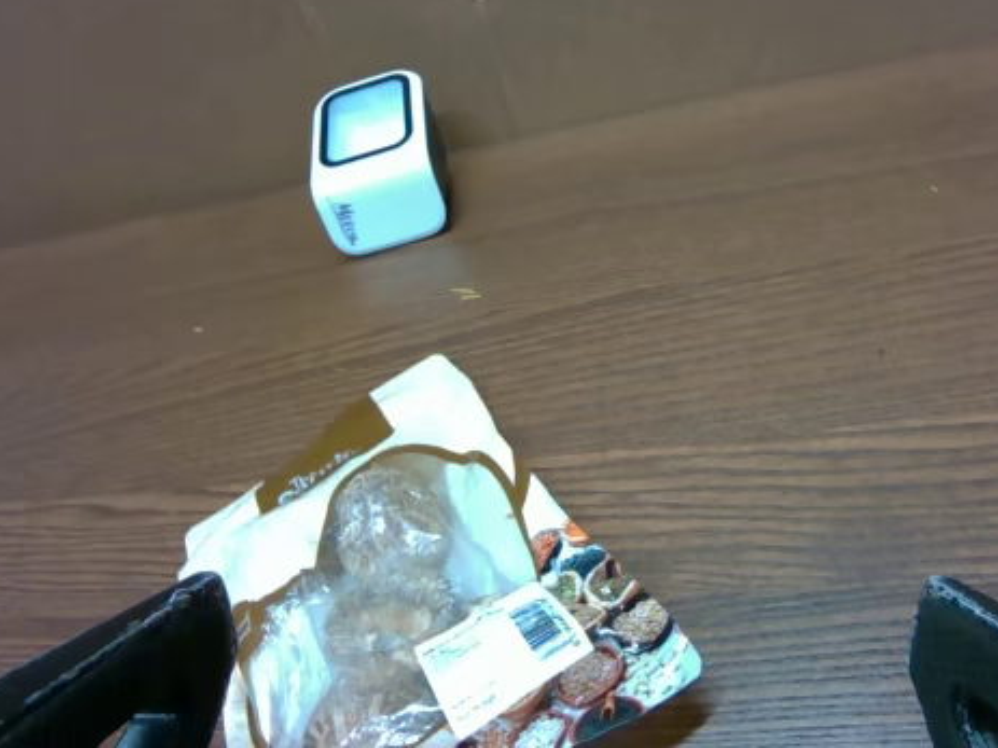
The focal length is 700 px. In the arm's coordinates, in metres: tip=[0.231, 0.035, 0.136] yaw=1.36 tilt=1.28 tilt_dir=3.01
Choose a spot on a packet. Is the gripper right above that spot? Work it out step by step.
Packet: pixel (386, 550)
Where the gripper would land: below the image
Error right in the image ≈ -0.105 m
Error up in the image ≈ 0.105 m
Image right, in the arm's axes = (cos(yaw), sin(yaw)) = (cos(1.36), sin(1.36)) = (0.209, 0.978)
Image up, in the arm's axes = (-sin(yaw), cos(yaw)) = (-0.978, 0.209)
Move = error right × image right + error up × image up = -0.105 × (0.209, 0.978) + 0.105 × (-0.978, 0.209) = (-0.125, -0.081) m
Target = tip + move = (0.231, 0.035) + (-0.125, -0.081) = (0.106, -0.046) m
Distance to move = √((-0.125)² + (-0.081)²) = 0.149 m
Lined up (within 0.02 m)? 0.149 ≥ 0.02, so no
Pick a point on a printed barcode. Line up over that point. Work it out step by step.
Printed barcode: pixel (544, 630)
Where the gripper would land: below the image
Error right in the image ≈ -0.039 m
Error up in the image ≈ 0.061 m
Image right, in the arm's axes = (cos(yaw), sin(yaw)) = (cos(1.36), sin(1.36)) = (0.209, 0.978)
Image up, in the arm's axes = (-sin(yaw), cos(yaw)) = (-0.978, 0.209)
Move = error right × image right + error up × image up = -0.039 × (0.209, 0.978) + 0.061 × (-0.978, 0.209) = (-0.068, -0.025) m
Target = tip + move = (0.231, 0.035) + (-0.068, -0.025) = (0.163, 0.010) m
Distance to move = √((-0.068)² + (-0.025)²) = 0.072 m
Lined up before moving (within 0.02 m)? 0.072 ≥ 0.02, so no
